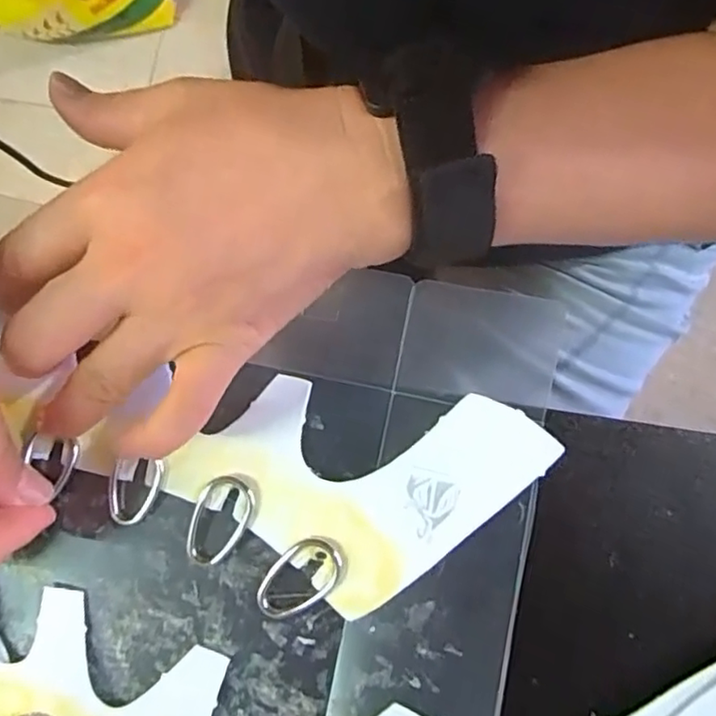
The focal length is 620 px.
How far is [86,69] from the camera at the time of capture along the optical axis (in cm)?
112.9

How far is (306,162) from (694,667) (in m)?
0.205

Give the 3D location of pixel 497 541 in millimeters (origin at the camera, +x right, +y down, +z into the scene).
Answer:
(48, 63, 214)

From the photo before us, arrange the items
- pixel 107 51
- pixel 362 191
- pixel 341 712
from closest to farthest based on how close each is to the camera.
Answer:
pixel 362 191 < pixel 341 712 < pixel 107 51

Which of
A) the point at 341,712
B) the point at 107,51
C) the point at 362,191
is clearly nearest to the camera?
the point at 362,191

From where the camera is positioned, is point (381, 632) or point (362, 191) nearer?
point (362, 191)

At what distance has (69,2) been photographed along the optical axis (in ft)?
3.119

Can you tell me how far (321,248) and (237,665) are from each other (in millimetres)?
147

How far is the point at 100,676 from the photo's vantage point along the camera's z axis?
0.216 m

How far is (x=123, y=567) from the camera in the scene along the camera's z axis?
22.4 centimetres

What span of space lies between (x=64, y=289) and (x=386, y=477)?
0.122 meters

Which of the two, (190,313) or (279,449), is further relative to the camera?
(279,449)

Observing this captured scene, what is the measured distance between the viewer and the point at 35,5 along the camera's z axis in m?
0.936

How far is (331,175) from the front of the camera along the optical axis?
0.565ft

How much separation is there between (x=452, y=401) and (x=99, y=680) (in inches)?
6.20

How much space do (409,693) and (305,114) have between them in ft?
0.617

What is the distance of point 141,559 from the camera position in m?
0.224

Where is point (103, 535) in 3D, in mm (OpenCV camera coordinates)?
(-92, 64, 225)

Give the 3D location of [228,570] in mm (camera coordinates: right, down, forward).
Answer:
(-46, 76, 222)

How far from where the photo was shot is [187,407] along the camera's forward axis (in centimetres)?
18.7

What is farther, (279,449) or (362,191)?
(279,449)

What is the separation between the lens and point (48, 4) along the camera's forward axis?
93.9cm

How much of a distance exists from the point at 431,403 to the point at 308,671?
10.3cm
